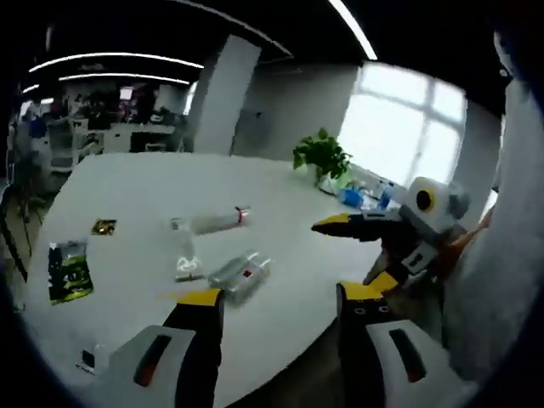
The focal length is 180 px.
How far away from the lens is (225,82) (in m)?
2.346

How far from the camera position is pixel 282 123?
2.952m

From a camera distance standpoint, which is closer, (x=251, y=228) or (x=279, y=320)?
(x=279, y=320)

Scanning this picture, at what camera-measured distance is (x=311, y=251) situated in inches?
17.62

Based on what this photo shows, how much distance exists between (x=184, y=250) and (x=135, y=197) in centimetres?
27.9

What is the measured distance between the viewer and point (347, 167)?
112.8cm

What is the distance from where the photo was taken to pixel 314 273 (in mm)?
368

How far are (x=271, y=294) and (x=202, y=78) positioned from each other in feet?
10.795

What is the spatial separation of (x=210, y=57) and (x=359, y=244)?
11.140 ft

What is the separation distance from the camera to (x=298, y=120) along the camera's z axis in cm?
275.2

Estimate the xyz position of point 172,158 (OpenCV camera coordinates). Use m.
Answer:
(-0.568, -0.254, 0.866)

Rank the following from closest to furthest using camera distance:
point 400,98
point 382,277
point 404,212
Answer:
point 382,277
point 404,212
point 400,98

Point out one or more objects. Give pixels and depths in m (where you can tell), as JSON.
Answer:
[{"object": "white table", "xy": [127, 183], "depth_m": 0.477}, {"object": "small gold packet", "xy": [104, 226]}, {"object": "red cap", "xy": [240, 215], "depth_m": 0.463}, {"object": "flat clear tube", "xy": [181, 255]}, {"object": "green packet", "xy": [68, 270]}, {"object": "clear bottle", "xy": [240, 274]}]

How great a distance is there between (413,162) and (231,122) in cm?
287.7

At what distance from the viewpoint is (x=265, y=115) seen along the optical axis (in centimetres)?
316.1

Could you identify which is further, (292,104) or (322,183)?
(292,104)

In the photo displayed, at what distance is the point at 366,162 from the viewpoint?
218.4 centimetres

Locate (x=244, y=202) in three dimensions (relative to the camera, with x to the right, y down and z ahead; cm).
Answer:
(-10.4, -0.5, 60.6)
